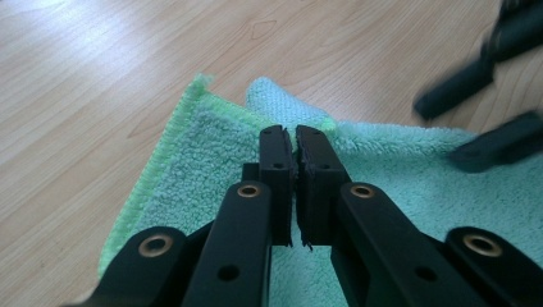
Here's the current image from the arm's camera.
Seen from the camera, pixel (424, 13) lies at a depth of 25.0 centimetres.
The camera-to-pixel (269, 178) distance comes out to 8.5 centimetres.
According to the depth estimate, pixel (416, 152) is 14.8 centimetres from the camera.
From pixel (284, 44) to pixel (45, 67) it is 19.2 centimetres.
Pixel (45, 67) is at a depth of 21.8 centimetres.
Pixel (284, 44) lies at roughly 23.0 centimetres from the camera.
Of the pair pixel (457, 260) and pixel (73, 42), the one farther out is pixel (73, 42).
